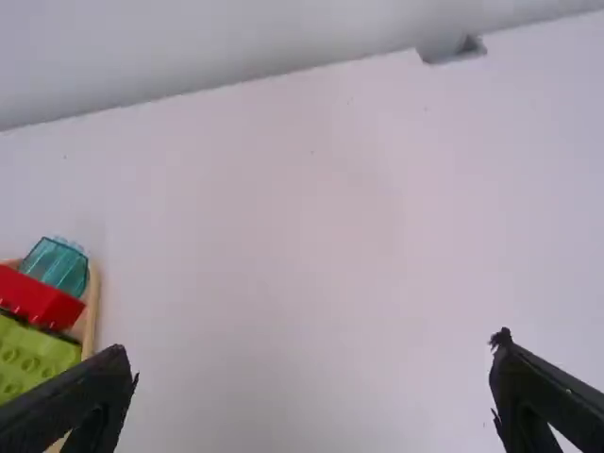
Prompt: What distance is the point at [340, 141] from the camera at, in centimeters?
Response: Approximately 33.2 centimeters.

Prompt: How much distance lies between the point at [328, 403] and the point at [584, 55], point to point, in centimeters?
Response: Close to 40.5 centimeters.

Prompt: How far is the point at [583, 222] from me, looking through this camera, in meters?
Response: Its depth is about 0.274 meters.

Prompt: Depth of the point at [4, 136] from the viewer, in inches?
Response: 14.7 inches from the camera.

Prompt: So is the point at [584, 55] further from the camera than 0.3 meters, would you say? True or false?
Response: True

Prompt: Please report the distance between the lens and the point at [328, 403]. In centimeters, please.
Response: Estimated at 22.9 centimeters.

